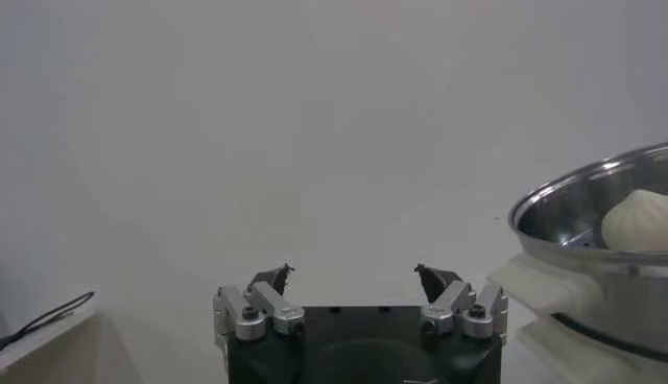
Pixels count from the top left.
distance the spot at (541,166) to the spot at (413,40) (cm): 32.6
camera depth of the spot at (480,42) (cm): 59.8
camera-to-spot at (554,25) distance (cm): 59.6
